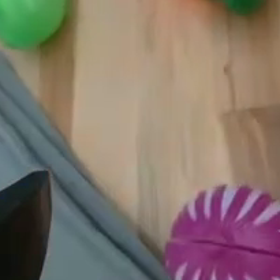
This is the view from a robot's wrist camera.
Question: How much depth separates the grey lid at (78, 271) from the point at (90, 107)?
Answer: Around 4.4 centimetres deeper.

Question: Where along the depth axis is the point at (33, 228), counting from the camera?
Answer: Somewhere near 9.1 centimetres.

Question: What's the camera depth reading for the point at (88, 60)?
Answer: Close to 27.8 centimetres.

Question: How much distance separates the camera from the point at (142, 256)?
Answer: Maybe 22.1 centimetres.

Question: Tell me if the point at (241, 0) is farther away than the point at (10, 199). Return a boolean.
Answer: true

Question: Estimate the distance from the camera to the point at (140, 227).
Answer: Somewhere near 23.7 centimetres.

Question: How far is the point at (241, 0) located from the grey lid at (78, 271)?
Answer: They're about 15.8 centimetres apart.

